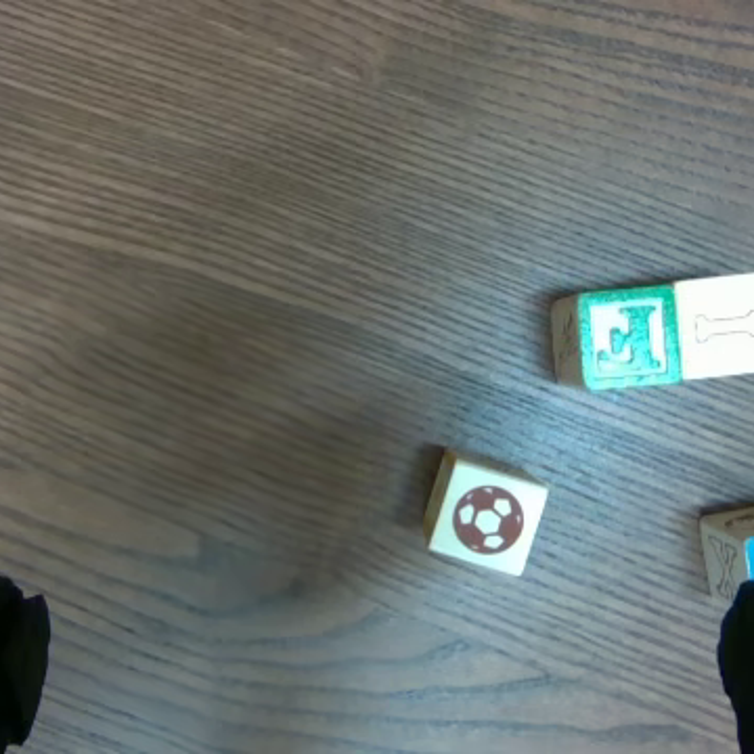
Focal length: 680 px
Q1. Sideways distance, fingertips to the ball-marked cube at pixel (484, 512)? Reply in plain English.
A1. That's 4.0 centimetres right.

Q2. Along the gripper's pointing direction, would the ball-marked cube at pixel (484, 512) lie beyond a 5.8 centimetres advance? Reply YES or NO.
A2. YES

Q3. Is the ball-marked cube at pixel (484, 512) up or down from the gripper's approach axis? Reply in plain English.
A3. Shift down.

